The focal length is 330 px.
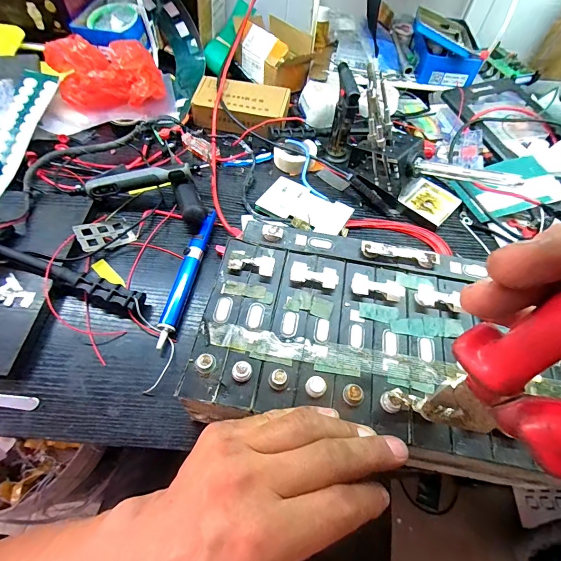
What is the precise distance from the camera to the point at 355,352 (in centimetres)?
26.7

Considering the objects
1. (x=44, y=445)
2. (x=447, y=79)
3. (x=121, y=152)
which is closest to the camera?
(x=121, y=152)

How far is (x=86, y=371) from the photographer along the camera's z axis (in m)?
0.340

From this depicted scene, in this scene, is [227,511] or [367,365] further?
[367,365]

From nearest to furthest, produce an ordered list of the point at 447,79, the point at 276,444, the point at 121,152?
the point at 276,444 → the point at 121,152 → the point at 447,79

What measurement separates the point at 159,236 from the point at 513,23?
0.834 meters

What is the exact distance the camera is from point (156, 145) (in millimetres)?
535

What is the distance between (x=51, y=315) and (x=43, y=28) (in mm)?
535

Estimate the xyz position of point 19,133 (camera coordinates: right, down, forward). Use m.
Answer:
(-0.369, -0.208, 0.472)

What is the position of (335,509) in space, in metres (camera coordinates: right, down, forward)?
(0.028, 0.118, 0.172)

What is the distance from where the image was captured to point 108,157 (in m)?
0.524

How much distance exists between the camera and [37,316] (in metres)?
0.354

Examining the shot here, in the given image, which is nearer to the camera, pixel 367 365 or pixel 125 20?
pixel 367 365

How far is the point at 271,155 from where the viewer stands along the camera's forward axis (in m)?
0.528

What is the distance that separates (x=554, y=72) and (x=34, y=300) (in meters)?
0.934

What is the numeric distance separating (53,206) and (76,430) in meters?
0.292

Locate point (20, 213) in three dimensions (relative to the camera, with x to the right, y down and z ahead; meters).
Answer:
(-0.329, -0.085, 0.423)

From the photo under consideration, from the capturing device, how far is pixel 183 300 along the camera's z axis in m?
0.382

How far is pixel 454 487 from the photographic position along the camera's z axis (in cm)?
91.8

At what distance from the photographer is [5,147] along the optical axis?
46.7 cm

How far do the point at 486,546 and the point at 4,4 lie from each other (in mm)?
1493

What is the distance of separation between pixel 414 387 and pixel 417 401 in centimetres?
1.4

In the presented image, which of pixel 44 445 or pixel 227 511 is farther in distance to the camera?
pixel 44 445
